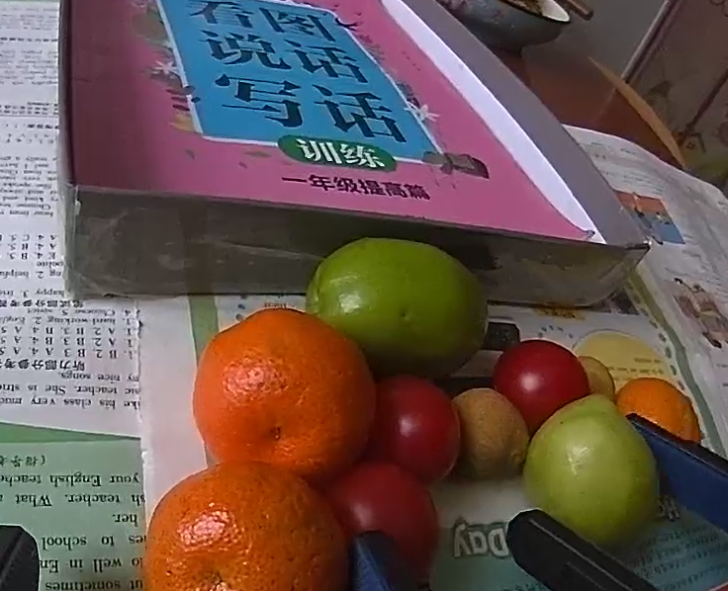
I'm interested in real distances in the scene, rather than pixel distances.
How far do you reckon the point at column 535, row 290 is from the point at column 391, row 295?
They're about 9.9 cm apart.
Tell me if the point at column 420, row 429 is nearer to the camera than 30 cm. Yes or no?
yes
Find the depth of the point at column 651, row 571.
18.2 cm, roughly.
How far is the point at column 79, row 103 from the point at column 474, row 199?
Estimated: 16.4 cm.
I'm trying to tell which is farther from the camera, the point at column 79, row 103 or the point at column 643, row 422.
It's the point at column 79, row 103.
